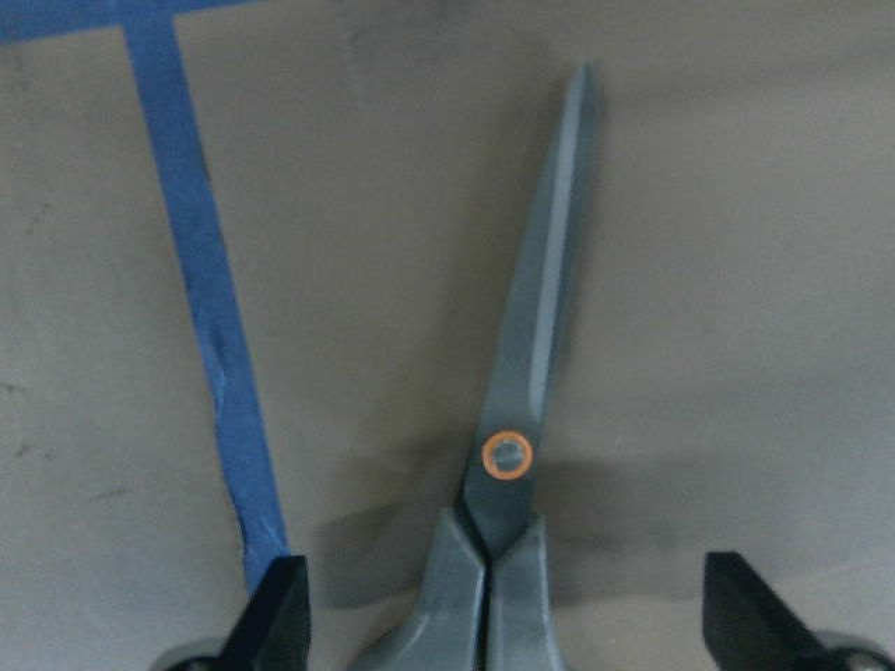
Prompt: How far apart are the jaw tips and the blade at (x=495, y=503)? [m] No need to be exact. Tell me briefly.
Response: That's about 0.03 metres.

